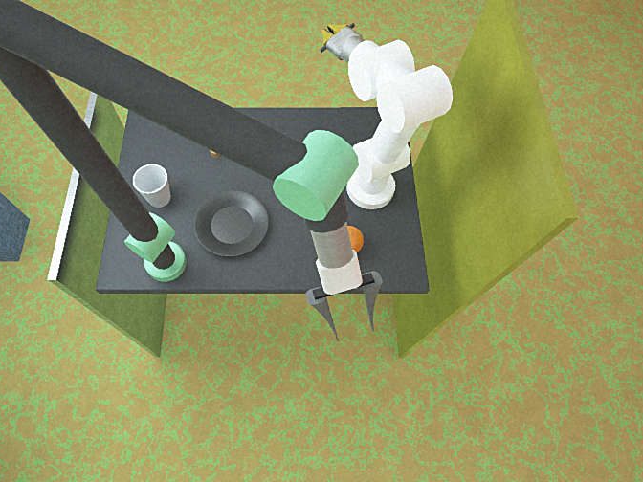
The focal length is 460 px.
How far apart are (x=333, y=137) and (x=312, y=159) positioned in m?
0.04

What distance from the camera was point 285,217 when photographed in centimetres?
125.5

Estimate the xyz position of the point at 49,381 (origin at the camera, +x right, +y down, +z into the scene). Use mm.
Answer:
(-1141, 588, 1835)

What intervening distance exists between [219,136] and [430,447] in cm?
170.2

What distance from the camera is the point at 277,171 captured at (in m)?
0.56

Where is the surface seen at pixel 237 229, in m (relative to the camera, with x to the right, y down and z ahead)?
(-0.227, -0.033, 1.226)

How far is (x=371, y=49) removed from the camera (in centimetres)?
101.5

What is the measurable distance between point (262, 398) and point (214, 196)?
3.272ft

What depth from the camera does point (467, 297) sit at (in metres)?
1.25

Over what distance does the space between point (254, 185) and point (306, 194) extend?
0.77 metres

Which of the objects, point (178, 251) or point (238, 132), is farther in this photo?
point (178, 251)

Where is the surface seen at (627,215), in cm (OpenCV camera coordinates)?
(147.9, -12.4, 236.6)

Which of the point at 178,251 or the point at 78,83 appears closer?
the point at 78,83

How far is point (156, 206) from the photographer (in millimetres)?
1231

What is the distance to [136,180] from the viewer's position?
1.17 m

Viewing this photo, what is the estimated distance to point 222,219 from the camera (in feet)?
4.05

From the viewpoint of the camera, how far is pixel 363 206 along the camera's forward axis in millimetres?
1271

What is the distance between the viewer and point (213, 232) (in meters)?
1.22

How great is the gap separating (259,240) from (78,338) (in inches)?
48.08

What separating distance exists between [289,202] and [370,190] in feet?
2.24
